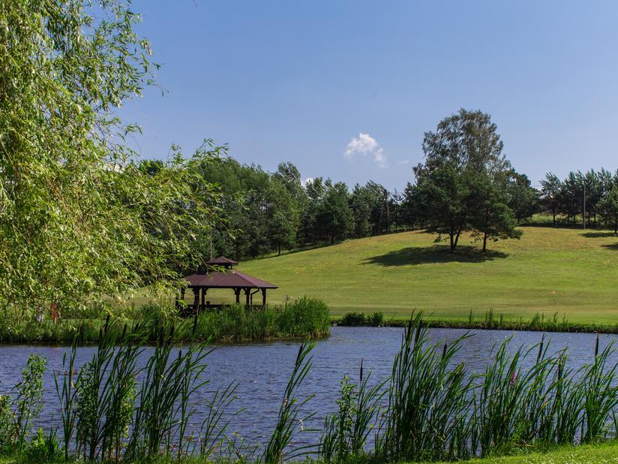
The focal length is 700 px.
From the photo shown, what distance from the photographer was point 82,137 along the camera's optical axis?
9.01m

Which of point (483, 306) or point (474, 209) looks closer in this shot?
point (483, 306)

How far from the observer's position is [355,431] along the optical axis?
940 centimetres

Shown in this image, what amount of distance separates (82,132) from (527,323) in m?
32.8

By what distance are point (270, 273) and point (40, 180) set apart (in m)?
68.8

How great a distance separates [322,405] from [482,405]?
7358 millimetres

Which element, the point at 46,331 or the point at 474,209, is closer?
the point at 46,331

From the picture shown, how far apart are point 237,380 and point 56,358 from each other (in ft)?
27.9

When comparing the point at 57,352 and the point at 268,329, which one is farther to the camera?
the point at 268,329

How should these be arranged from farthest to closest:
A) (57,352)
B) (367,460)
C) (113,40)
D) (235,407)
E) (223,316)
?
(223,316) > (57,352) > (235,407) > (113,40) > (367,460)

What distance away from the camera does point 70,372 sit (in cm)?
909

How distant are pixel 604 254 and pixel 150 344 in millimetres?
60095

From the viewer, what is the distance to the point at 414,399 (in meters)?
9.04

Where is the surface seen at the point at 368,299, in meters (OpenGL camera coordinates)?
(4.83, -5.44, -56.29)

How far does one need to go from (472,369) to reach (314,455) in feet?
41.0

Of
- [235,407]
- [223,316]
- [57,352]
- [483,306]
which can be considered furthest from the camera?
[483,306]

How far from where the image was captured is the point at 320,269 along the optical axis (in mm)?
76008

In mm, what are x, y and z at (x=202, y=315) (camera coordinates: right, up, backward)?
(-4760, -3755, -31192)

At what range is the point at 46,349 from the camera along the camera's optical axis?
93.8 feet

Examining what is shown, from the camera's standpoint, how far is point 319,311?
35696 mm

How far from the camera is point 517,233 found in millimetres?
77279

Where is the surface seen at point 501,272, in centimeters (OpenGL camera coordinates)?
(1919, -401, -6924)

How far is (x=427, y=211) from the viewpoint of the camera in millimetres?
79168
